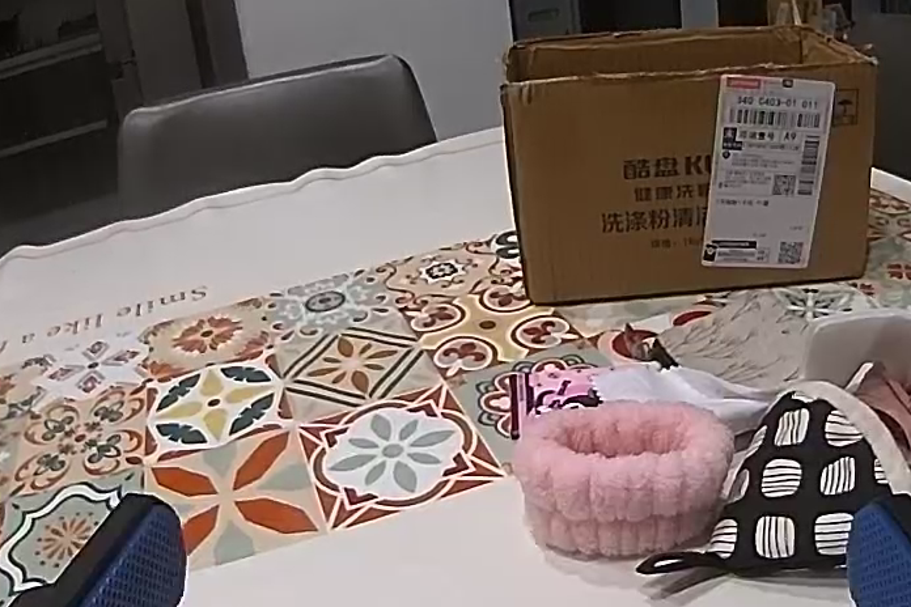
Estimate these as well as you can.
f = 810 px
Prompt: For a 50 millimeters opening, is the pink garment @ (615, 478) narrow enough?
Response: no

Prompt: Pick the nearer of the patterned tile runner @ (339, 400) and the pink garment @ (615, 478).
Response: pink garment

